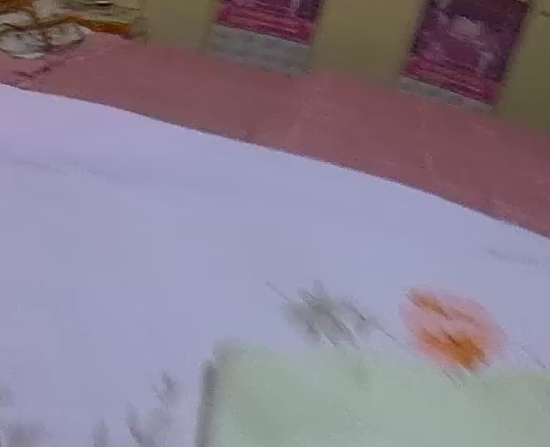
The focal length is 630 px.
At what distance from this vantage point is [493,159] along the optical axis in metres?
1.497

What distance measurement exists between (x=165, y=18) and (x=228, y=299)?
2.355 meters

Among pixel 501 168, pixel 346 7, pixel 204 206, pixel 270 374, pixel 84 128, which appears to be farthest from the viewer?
pixel 346 7

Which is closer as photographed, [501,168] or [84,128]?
[84,128]

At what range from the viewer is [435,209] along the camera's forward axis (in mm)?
387

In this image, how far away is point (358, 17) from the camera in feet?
7.602

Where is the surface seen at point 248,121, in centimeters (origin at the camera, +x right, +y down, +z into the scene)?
(-6.0, -22.7, 138.1)

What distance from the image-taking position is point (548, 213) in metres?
1.247

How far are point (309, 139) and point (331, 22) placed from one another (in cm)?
123.9

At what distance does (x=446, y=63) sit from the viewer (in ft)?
7.658

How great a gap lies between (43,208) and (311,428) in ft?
0.551

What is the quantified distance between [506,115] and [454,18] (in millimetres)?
444

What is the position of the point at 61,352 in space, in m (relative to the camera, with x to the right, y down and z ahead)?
(-0.075, 0.042, 0.209)

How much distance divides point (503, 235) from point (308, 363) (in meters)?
0.202

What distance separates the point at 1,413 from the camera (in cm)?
17.9

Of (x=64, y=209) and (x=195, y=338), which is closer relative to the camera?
(x=195, y=338)

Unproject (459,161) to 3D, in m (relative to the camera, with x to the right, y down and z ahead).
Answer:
(0.411, -0.151, 1.389)

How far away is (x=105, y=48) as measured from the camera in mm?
1827

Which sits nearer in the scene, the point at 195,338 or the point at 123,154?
the point at 195,338

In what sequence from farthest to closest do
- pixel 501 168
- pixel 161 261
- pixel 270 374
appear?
pixel 501 168 > pixel 161 261 > pixel 270 374

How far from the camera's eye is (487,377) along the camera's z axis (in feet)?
0.816

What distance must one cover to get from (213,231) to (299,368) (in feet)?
0.318

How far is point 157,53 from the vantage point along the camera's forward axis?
1891 mm
